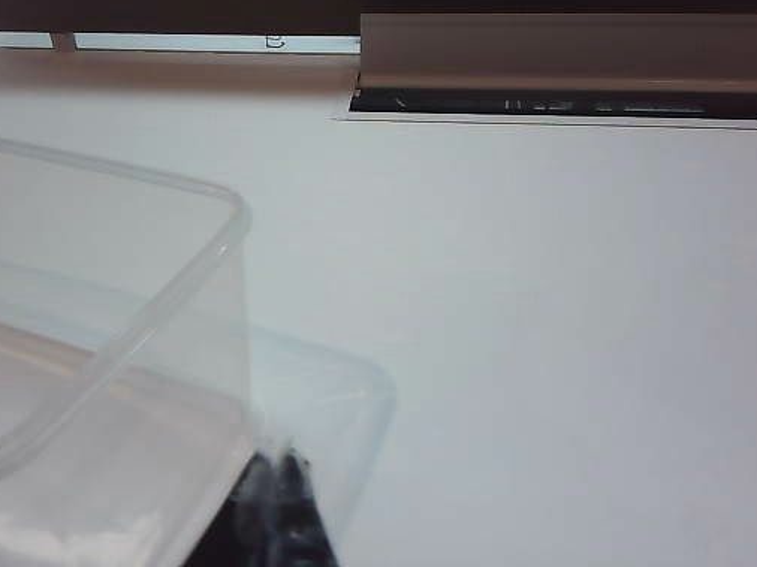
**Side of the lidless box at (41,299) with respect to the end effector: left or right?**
left

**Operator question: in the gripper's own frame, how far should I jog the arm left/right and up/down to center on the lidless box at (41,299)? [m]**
left by 0.145; down by 0.110

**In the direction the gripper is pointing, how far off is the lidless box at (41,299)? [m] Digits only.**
0.229

